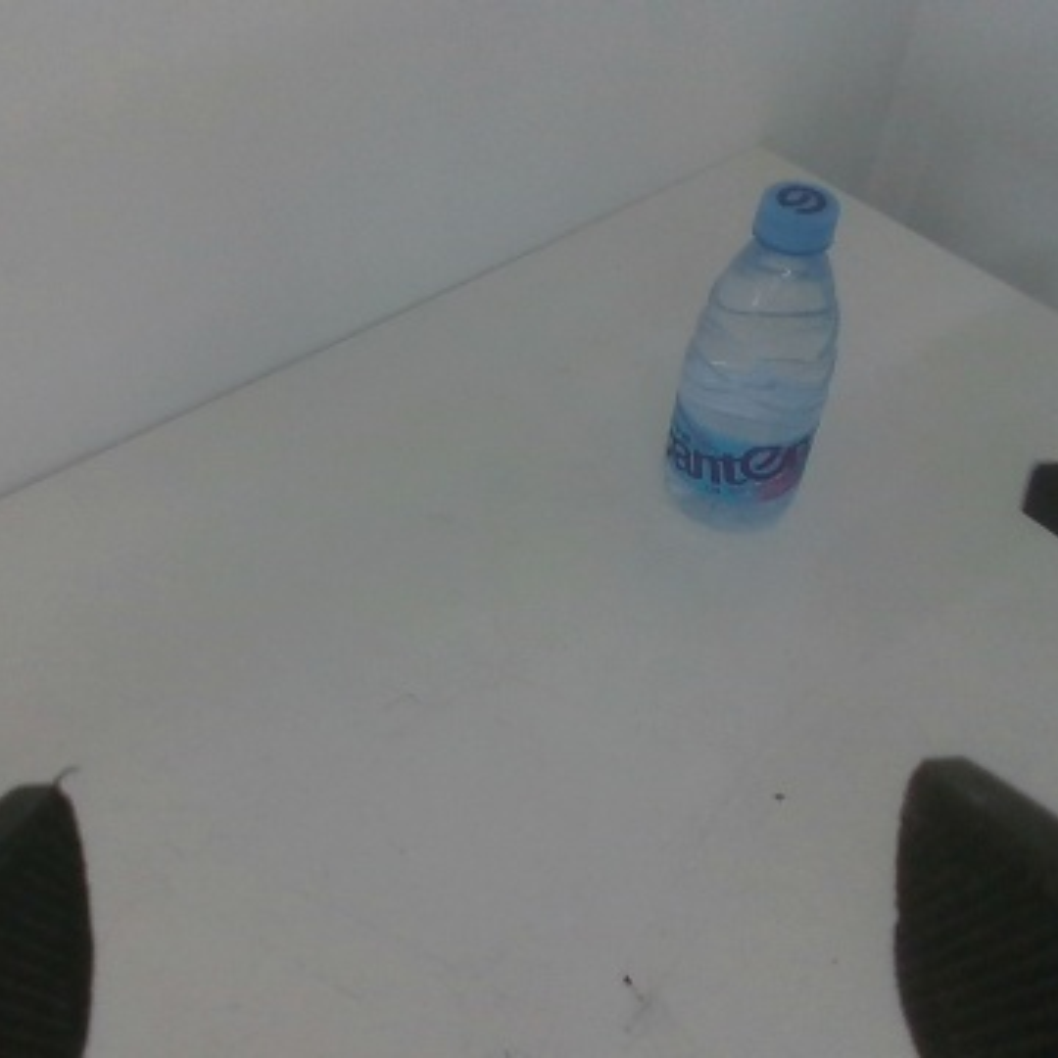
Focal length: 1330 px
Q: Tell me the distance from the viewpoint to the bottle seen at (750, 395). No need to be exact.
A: around 56 cm
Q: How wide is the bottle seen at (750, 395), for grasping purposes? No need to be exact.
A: around 6 cm
